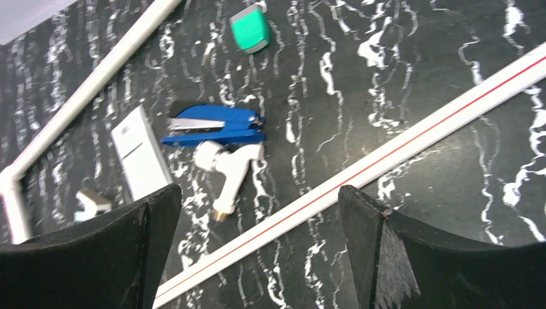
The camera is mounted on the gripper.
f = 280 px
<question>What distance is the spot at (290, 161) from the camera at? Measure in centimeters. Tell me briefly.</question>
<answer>Close to 34.2 cm.</answer>
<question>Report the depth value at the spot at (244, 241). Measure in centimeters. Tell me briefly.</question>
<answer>The depth is 34.8 cm.</answer>
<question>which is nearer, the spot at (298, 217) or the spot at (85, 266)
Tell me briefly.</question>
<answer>The spot at (85, 266), by the look of it.</answer>
